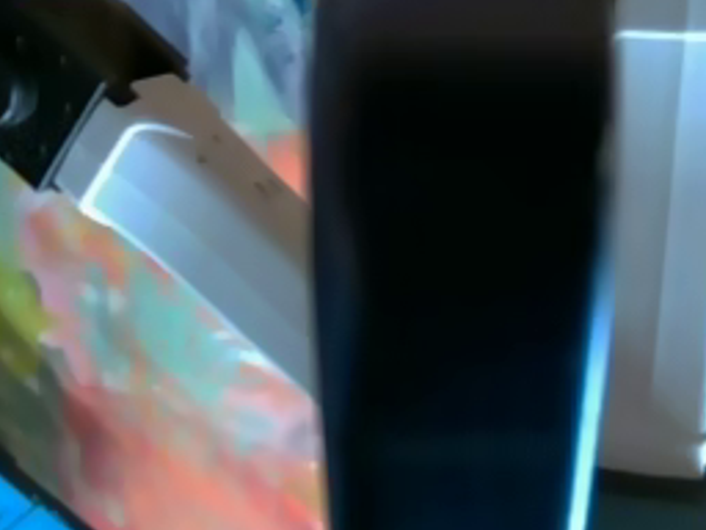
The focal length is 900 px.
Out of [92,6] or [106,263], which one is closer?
[92,6]

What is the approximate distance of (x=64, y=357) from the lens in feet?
4.84

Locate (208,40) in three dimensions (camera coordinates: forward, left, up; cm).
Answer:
(107.4, 16.2, 25.4)

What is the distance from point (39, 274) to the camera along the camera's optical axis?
1.41 metres

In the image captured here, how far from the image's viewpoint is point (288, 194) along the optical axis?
389mm

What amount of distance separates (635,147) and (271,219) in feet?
0.49

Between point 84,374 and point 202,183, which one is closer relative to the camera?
point 202,183

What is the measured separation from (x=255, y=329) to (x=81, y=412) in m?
1.23

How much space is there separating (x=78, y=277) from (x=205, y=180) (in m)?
1.06

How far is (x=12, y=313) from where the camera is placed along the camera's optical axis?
58.43 inches

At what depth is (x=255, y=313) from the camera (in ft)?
1.24

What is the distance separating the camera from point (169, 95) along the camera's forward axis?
38.9 centimetres

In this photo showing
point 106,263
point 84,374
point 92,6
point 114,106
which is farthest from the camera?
point 84,374

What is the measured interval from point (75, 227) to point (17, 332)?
0.915 feet

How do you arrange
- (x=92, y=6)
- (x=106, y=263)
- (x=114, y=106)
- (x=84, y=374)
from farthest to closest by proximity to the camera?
(x=84, y=374)
(x=106, y=263)
(x=92, y=6)
(x=114, y=106)

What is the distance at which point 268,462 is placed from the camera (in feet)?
4.43

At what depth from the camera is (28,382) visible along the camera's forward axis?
1556 mm

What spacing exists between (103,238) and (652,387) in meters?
1.09

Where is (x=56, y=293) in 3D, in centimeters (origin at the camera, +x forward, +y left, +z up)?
(141.0, 44.6, -4.8)

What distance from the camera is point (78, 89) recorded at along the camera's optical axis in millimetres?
366

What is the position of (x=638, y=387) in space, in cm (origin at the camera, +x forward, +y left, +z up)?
(33.2, -10.9, -4.7)

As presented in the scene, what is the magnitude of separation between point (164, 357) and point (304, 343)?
1.02 m

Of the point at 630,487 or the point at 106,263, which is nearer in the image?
the point at 630,487
